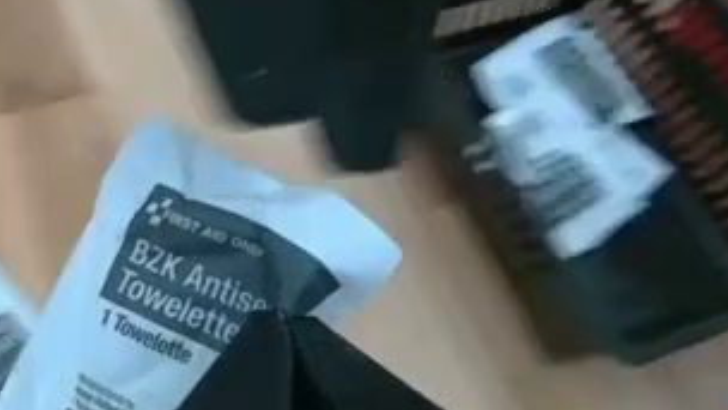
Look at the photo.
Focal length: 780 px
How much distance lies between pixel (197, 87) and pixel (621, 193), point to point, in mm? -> 158 millimeters
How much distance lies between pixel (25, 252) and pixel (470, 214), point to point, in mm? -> 153 millimeters
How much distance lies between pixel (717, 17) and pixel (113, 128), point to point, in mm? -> 212 millimeters
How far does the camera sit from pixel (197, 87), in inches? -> 11.4 inches
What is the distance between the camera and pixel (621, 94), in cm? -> 31.5 centimeters
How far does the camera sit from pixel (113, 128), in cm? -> 27.2 centimeters
